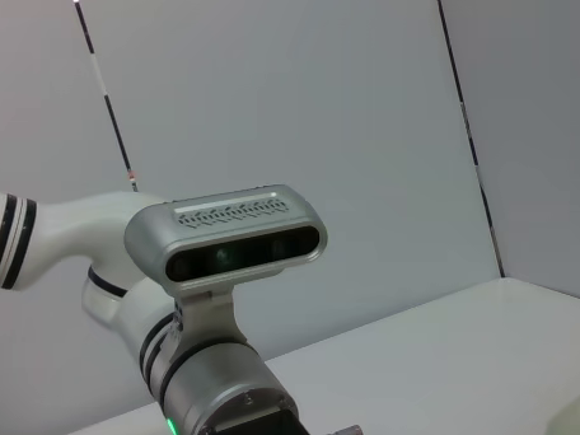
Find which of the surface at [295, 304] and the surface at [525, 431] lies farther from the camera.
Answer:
The surface at [295, 304]
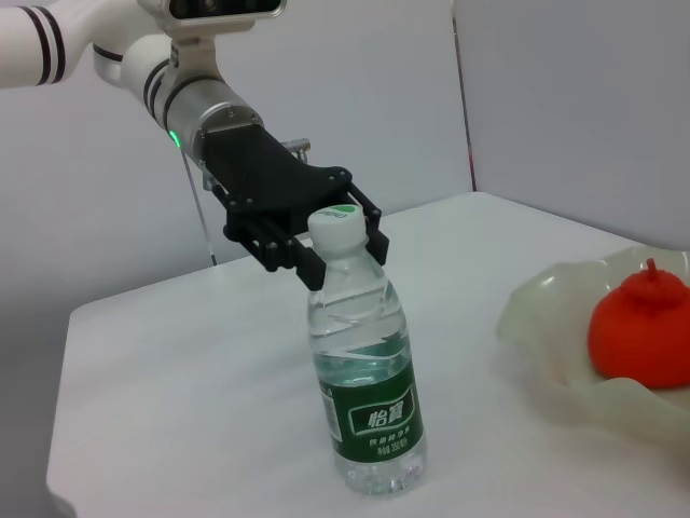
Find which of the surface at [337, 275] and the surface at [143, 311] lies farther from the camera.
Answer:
The surface at [143, 311]
